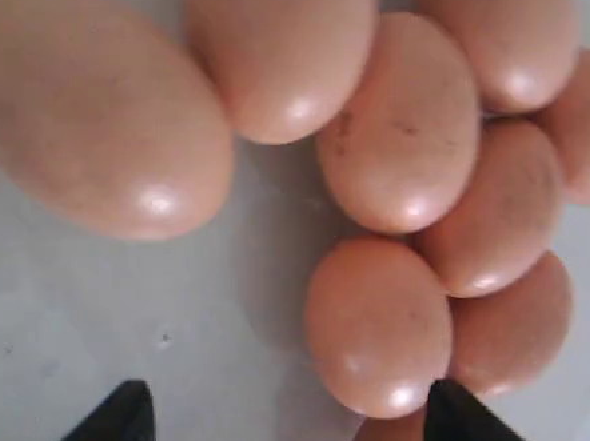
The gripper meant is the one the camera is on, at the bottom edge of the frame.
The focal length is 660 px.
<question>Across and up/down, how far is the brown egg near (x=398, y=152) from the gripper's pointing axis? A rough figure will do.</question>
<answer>right: 0.03 metres and up: 0.04 metres</answer>
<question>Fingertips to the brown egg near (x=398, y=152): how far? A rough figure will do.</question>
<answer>0.07 metres</answer>
